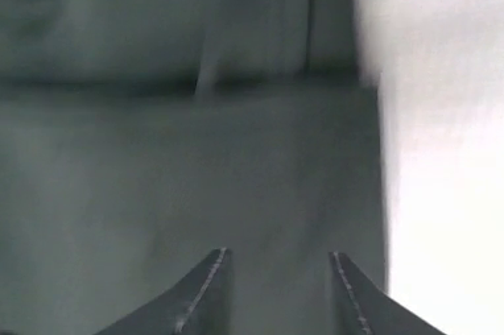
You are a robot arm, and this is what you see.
The dark cloth at pixel (148, 103) has a depth from the camera of 22.1cm.
To line up with the dark cloth at pixel (148, 103), the gripper must shift left.
